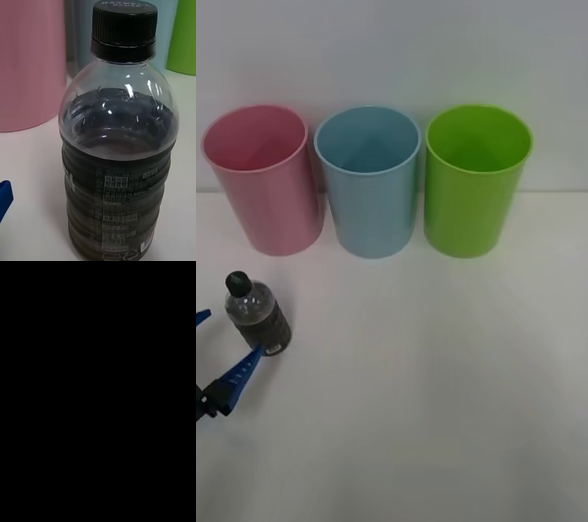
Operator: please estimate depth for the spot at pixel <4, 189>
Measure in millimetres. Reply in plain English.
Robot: 146 millimetres, roughly.
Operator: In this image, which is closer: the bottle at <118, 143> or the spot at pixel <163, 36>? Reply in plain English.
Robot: It's the bottle at <118, 143>.
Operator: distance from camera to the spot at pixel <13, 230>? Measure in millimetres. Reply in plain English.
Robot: Maybe 227 millimetres.
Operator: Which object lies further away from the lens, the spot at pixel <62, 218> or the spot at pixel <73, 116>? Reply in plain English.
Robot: Farther: the spot at pixel <62, 218>
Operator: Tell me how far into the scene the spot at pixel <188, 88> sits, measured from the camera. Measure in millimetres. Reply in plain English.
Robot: Close to 426 millimetres.
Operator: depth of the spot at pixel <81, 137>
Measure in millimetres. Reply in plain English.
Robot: Depth: 132 millimetres.
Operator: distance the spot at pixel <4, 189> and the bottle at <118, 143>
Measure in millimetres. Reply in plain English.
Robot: roughly 68 millimetres
